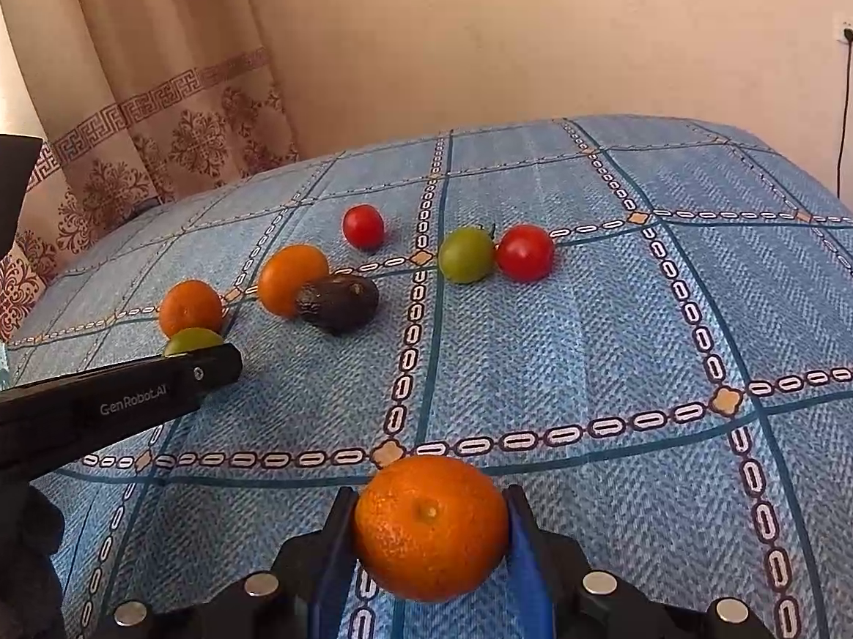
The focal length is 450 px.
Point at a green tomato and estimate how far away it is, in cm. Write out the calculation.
Pixel: (469, 249)
Endpoints: (437, 255), (494, 255)
Apparent size = 494 − 437 = 57 px
Real size ≈ 2.7 cm
Depth = focal length × real size ÷ apparent size = 450 × 2.7 ÷ 57 = 21.3 cm
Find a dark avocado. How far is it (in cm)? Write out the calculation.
Pixel: (338, 304)
Endpoints: (296, 304), (377, 304)
Apparent size = 377 − 296 = 81 px
Real size ≈ 3.8 cm
Depth = focal length × real size ÷ apparent size = 450 × 3.8 ÷ 81 = 21.1 cm
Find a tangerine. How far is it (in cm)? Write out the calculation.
Pixel: (428, 520)
Endpoints: (354, 528), (507, 528)
Apparent size = 507 − 354 = 153 px
Real size ≈ 3.5 cm
Depth = focal length × real size ÷ apparent size = 450 × 3.5 ÷ 153 = 10.3 cm
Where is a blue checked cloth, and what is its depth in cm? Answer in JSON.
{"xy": [729, 394], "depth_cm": 13.8}
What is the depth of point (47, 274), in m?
0.444
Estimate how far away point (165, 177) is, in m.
0.624
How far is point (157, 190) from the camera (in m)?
0.585
